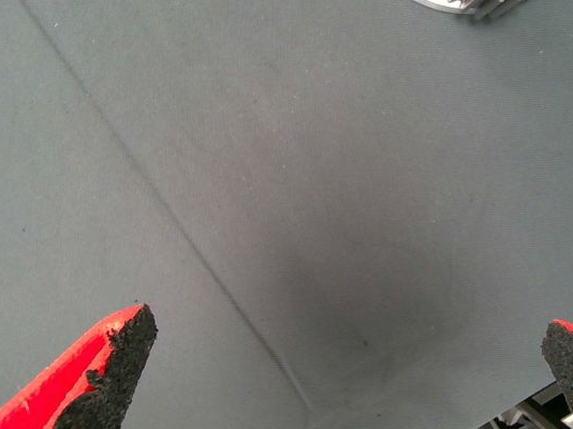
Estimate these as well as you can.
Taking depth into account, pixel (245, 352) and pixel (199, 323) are 3.0 centimetres apart.
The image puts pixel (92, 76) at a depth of 21.5 centimetres.
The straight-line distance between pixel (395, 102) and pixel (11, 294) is 22.7 centimetres.
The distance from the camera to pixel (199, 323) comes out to 22.8 centimetres.
